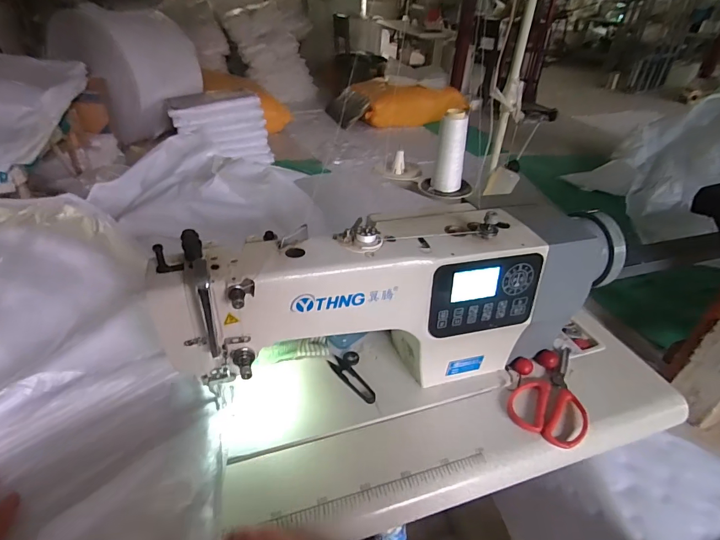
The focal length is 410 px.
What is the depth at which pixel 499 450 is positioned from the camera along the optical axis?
526 mm

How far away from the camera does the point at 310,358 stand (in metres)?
0.63

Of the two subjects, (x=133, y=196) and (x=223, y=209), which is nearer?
(x=223, y=209)

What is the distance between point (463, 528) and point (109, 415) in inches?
38.42

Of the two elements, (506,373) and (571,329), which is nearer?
(506,373)

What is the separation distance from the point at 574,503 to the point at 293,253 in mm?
714

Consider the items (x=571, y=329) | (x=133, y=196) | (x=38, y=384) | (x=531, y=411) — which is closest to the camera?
(x=38, y=384)

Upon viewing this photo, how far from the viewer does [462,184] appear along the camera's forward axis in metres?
0.96

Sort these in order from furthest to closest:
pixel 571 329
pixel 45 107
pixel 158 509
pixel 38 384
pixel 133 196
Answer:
pixel 45 107 → pixel 133 196 → pixel 571 329 → pixel 38 384 → pixel 158 509

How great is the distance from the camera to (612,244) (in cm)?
57.4

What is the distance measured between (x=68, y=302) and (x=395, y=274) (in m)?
0.51

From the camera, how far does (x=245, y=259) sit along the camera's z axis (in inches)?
17.32

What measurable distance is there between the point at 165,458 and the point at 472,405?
0.39 metres

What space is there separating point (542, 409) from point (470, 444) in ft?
0.42

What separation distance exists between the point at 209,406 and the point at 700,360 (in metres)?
1.64

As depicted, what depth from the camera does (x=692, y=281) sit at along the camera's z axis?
1431 mm

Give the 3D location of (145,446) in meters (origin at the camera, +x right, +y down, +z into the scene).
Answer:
(-0.258, 0.212, 0.494)

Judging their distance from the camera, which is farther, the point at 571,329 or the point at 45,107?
the point at 45,107

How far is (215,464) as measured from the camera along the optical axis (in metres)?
0.47

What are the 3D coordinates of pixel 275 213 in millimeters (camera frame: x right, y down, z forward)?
(-231, -155, 1127)

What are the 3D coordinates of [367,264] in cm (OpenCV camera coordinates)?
(0.8, -0.6, 45.5)

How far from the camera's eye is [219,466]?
47.3cm

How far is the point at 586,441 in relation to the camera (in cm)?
53.9
